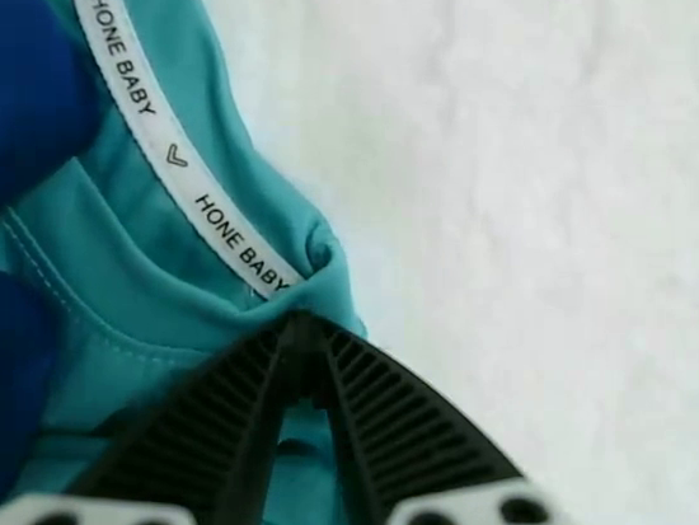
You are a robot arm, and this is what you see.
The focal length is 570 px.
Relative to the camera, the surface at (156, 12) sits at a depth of 122 mm.
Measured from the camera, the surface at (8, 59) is 102 mm away.
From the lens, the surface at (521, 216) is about 125 mm away.
